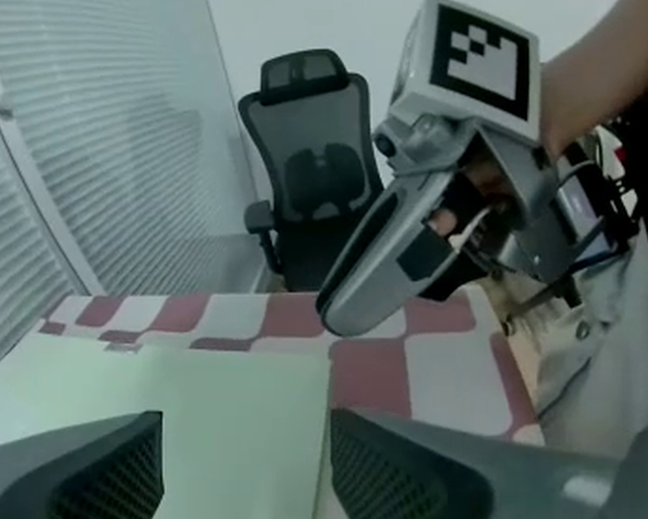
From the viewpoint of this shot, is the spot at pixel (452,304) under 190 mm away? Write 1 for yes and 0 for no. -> 0
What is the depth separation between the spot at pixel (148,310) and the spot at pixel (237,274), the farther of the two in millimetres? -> approximately 897 mm
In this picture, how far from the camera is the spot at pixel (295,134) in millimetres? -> approximately 1102 mm
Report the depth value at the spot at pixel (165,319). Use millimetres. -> approximately 290 mm
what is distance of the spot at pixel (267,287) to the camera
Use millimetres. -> approximately 1484 mm
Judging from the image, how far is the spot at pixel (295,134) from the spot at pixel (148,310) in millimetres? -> approximately 984 mm
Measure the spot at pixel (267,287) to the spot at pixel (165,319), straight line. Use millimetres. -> approximately 1202 mm
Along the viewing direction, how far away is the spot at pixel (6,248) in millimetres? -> approximately 274 mm
